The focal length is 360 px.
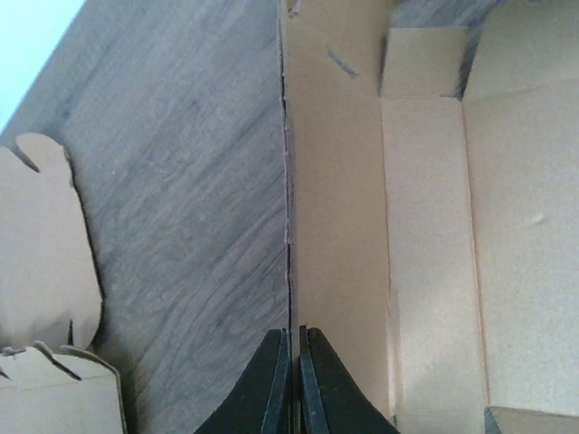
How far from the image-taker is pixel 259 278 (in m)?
0.26

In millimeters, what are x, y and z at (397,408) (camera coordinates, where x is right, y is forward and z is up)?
(58, 195, -104)

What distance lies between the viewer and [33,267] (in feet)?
1.25

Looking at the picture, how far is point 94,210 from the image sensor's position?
0.36m

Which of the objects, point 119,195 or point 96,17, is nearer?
point 119,195

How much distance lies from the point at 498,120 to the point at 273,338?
0.18m

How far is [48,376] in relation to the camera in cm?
31.9

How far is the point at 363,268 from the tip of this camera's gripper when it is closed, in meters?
0.09

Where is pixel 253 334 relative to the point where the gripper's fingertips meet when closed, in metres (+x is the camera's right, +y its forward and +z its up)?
(-0.029, 0.163, -0.049)

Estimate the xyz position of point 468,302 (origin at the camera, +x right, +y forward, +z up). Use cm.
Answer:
(9.7, 19.4, -4.5)

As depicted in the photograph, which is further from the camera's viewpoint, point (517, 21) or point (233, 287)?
point (233, 287)

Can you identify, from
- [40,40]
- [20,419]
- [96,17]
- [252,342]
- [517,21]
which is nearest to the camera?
[517,21]

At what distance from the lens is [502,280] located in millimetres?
189

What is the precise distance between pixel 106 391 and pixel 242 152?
0.754 ft

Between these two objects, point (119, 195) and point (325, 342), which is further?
point (119, 195)

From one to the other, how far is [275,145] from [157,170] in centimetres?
12.3

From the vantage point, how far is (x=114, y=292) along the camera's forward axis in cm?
33.0

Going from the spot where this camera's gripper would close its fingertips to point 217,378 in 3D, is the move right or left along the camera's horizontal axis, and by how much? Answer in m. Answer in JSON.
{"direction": "left", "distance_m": 0.058}

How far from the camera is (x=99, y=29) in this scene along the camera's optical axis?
0.39 metres

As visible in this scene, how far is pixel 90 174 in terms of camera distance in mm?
366

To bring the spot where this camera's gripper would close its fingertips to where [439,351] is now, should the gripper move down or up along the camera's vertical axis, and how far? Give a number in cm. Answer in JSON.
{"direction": "down", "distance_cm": 3.8}

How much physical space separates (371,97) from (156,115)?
0.704 ft

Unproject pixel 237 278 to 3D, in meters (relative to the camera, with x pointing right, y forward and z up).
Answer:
(-0.042, 0.270, -0.044)

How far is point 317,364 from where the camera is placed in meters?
0.07

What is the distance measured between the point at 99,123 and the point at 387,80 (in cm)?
30.3

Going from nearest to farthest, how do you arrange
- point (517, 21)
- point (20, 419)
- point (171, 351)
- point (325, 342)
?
point (325, 342), point (517, 21), point (171, 351), point (20, 419)

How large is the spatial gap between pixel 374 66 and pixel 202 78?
16.4 centimetres
